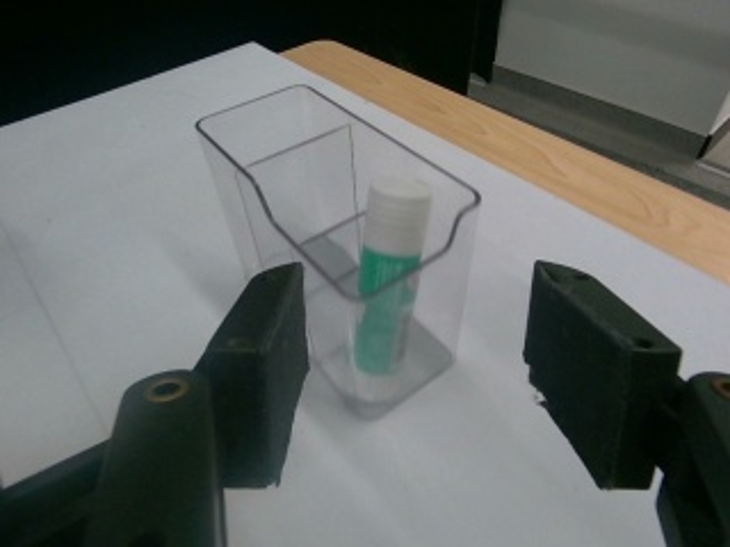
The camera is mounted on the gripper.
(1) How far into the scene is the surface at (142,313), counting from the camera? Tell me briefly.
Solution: 28.4 centimeters, roughly.
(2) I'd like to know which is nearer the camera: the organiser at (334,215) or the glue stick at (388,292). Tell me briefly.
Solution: the glue stick
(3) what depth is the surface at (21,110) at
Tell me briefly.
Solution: Around 75.4 centimeters.
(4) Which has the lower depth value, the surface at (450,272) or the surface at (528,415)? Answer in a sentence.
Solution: The surface at (450,272) is closer.
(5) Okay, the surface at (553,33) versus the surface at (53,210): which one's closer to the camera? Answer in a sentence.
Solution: The surface at (53,210) is closer.
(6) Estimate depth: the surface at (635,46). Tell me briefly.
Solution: Estimated at 145.1 centimeters.
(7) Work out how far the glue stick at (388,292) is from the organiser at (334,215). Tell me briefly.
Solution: Roughly 10.5 centimeters in a straight line.
